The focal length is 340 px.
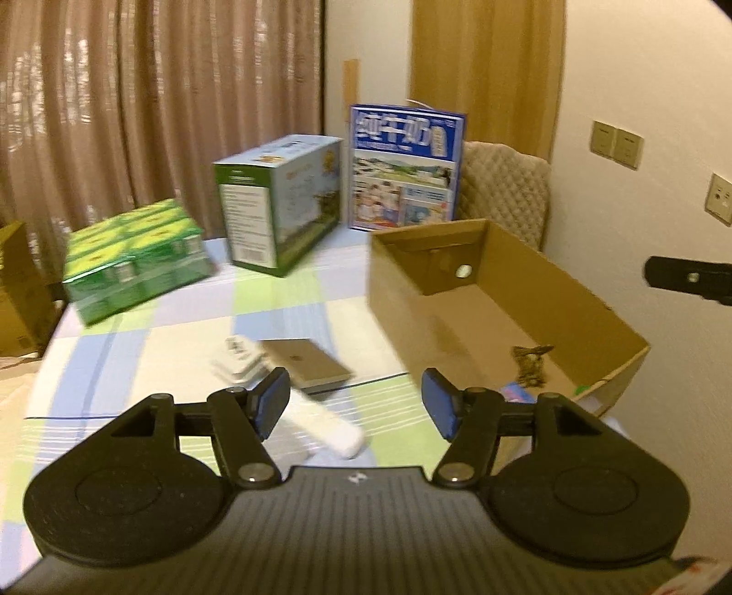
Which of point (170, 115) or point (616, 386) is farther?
point (170, 115)

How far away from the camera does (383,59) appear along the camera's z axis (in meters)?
0.730

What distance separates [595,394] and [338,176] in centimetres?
64.5

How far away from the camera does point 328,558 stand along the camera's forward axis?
0.130 ft

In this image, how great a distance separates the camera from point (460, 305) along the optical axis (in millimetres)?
541

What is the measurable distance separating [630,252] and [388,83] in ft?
2.494

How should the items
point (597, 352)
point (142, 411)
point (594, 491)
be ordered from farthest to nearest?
point (597, 352), point (142, 411), point (594, 491)

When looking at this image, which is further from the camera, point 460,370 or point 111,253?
point 111,253

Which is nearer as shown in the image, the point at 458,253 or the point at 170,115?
the point at 458,253

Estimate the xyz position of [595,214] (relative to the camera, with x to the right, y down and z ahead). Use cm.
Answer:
(66.1, -21.4, 76.5)

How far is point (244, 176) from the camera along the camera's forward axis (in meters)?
0.507

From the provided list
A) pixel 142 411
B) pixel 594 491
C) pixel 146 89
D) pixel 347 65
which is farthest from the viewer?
pixel 146 89

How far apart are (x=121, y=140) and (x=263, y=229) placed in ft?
3.780

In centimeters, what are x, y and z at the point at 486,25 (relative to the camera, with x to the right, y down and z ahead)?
(31.0, -64.1, 59.4)

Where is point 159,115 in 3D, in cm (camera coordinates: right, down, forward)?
(-82.1, -73.1, 110.4)

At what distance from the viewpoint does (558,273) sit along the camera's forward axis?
399 mm

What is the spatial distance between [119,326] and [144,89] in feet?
3.727

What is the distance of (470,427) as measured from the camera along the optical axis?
3.08 inches

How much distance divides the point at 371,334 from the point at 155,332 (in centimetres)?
33.8

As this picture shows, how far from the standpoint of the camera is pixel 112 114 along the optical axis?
3.368 feet

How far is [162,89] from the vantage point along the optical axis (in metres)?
1.045

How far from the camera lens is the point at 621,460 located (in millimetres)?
51

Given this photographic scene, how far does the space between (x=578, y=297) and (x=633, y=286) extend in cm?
53.5
